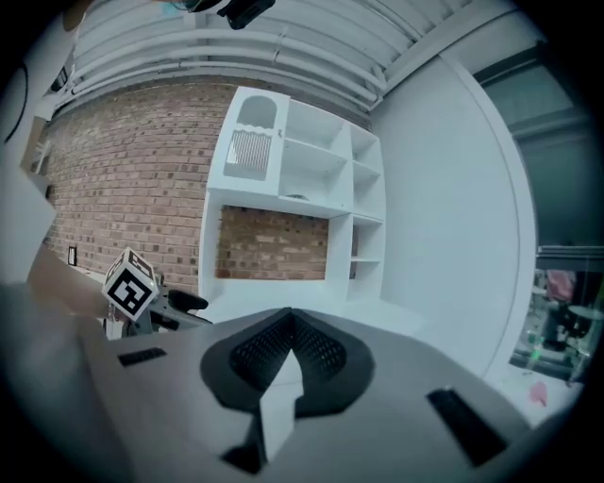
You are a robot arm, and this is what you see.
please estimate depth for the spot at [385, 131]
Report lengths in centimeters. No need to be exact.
103 cm

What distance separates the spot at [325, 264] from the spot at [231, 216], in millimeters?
707 mm

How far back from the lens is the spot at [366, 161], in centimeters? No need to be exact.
92 cm

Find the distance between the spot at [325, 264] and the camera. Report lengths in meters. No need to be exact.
1.01 m

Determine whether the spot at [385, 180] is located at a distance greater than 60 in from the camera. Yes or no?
no

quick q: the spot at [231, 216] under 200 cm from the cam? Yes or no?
yes

